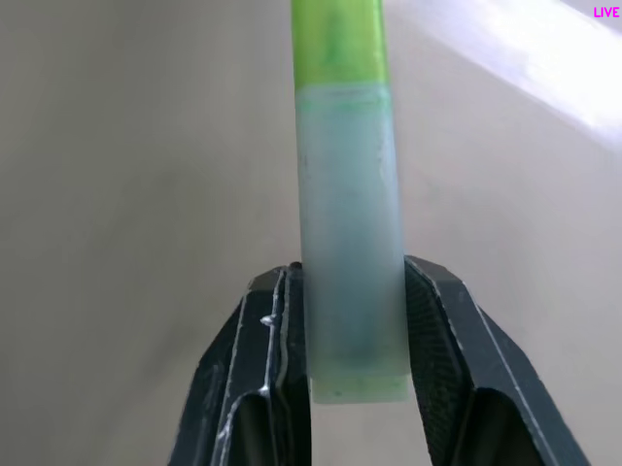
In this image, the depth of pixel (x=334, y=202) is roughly 85 millimeters.
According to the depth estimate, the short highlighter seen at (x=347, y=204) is 85 millimeters from the camera.
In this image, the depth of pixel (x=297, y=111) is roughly 90 millimeters.
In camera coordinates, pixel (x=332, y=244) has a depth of 84 millimeters.
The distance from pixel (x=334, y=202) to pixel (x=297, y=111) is 24 millimeters.
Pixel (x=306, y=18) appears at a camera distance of 88 millimeters.
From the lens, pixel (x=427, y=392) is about 72 millimeters away.
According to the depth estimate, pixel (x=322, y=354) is 83 millimeters from the camera.
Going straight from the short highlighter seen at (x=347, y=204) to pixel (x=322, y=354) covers 33 millimeters.
